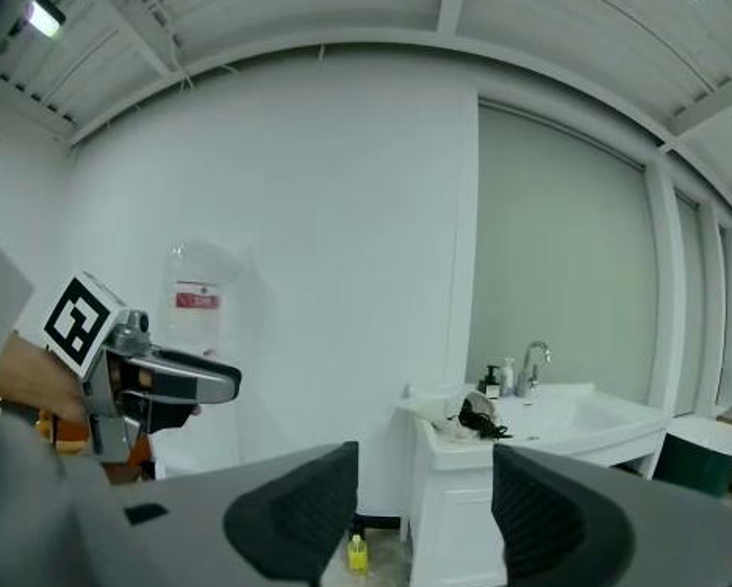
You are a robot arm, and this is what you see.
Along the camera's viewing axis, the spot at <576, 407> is 29.0 inches out.
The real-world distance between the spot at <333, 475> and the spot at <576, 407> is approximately 49.7 inches.
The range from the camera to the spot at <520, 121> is 49.9 inches.
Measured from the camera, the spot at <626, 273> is 40.3 inches away.
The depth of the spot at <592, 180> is 45.4 inches.
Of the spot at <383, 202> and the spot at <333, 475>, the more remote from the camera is the spot at <383, 202>.
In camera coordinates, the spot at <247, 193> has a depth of 45.7 inches.
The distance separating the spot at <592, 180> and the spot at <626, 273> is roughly 27.8 inches.
